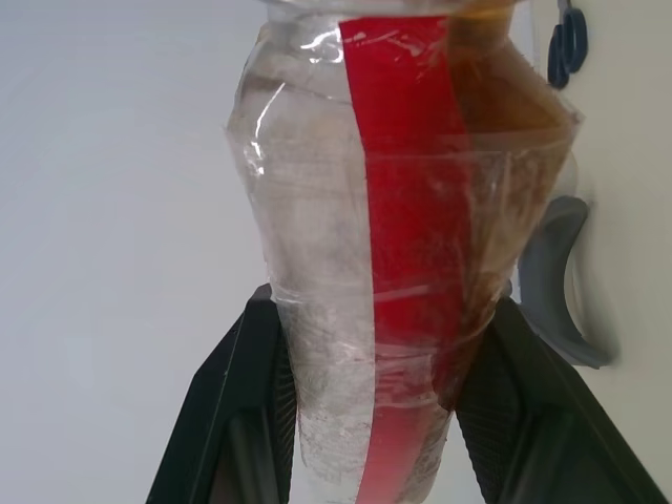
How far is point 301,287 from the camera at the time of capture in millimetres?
63

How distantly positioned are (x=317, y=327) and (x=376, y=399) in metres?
0.017

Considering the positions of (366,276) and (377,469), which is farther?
(377,469)

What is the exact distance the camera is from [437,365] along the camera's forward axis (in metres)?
0.066

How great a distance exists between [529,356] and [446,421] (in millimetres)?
25

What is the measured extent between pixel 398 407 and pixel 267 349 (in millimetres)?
25

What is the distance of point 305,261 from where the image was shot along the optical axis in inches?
2.43

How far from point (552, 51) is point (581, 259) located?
0.263 meters

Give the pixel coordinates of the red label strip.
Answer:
(404,240)

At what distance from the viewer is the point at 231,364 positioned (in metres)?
0.065

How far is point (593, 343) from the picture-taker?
0.406 meters

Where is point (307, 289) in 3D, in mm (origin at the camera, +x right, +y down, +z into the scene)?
(-4, 5, 62)

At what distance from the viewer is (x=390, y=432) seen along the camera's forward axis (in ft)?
0.246

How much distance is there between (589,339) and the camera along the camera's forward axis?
414 mm

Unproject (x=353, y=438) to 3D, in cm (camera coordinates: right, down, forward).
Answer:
(0.3, 3.5, 8.0)

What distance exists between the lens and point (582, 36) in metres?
0.438
